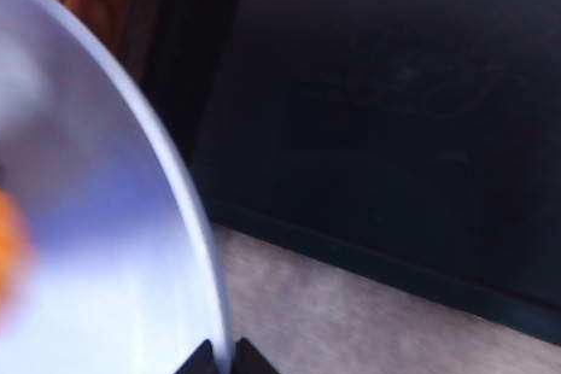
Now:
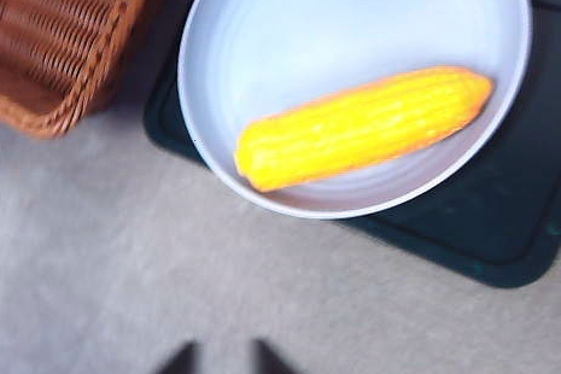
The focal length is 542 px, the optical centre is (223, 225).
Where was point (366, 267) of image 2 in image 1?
[460, 355]
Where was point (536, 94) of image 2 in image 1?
out of view
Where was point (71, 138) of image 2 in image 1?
hidden
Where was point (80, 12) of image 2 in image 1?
hidden
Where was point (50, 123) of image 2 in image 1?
out of view
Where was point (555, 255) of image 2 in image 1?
out of view
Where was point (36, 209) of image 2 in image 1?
hidden
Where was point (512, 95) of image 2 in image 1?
out of view
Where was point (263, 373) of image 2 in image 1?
on the gripper
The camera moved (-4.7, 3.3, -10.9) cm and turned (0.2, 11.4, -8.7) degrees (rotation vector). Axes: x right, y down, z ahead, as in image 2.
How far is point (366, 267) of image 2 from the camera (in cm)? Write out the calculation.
Same point in image 1: (460, 355)
Lens distortion: small
Without the rotation = (460, 355) rotated by (-0.2, -11.4, 8.7) degrees = (320, 374)
Disparity in y = 374 - 267 = 107 px
Pixels from centre = 374 - 225 = 149 px
Depth = (focal length * move down - pixels from centre * move ahead) / disparity = (542 * 3.3 - 149 * (-10.9)) / 107 = (1788.6 - (-1624.1)) / 107 = 3412.7 / 107 = 31.9 cm
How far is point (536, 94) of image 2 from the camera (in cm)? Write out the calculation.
Same point in image 1: out of view, so can't triangulate
Depth by eye ≈ 29.7 cm
